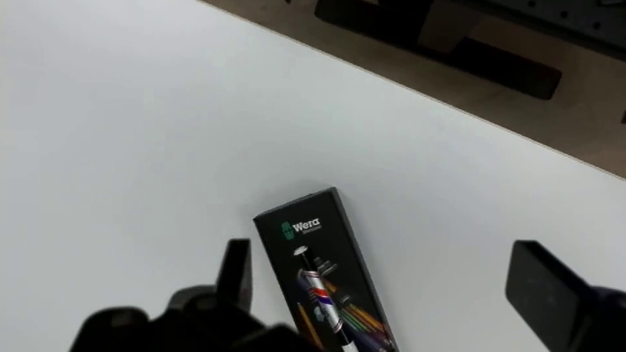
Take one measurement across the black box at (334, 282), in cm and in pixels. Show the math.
True size ≈ 9.7 cm
Edges: (286, 301), (366, 270)
Size in pixels = √((366 − 286)² + (301 − 270)²) = 86 px
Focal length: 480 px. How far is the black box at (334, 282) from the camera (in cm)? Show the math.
Depth = focal length × true size / size in pixels = 480 × 9.7 / 86 = 54.1 cm
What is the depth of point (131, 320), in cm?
10.7
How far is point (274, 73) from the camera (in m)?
0.542
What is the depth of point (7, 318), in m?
0.664
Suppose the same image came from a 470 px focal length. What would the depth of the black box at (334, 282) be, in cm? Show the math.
Depth = focal length × true size / size in pixels = 470 × 9.7 / 86 = 53.0 cm
